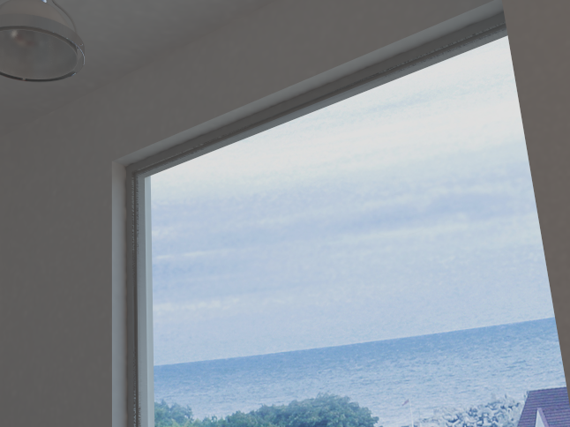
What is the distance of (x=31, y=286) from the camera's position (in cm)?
468

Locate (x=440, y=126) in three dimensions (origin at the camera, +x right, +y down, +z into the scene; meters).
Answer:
(0.68, -0.38, 3.39)

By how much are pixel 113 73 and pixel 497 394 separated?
9.35 feet

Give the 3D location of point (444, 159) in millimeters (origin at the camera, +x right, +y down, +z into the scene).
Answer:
(683, -233, 3335)

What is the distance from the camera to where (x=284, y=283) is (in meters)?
3.70

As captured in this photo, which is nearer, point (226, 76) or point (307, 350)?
point (307, 350)

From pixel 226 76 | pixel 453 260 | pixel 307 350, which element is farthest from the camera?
pixel 226 76

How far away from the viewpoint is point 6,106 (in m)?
4.87

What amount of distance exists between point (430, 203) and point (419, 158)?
0.72 feet

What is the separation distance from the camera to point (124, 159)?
4484 mm

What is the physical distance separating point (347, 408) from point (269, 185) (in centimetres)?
119

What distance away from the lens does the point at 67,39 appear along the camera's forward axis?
9.24 ft

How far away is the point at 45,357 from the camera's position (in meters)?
4.45

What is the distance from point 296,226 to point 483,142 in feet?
3.24

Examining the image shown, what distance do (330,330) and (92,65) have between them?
211cm

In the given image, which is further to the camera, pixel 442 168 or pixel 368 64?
pixel 368 64

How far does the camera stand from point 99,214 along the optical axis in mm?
4456

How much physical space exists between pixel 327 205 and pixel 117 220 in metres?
1.36

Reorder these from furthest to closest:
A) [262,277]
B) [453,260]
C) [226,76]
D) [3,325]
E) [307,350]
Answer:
[3,325]
[226,76]
[262,277]
[307,350]
[453,260]

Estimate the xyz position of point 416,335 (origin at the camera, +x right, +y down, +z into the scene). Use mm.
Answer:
(545, 509, 3212)

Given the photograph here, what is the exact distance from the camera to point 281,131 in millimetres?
3942

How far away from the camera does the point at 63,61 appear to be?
3044 mm
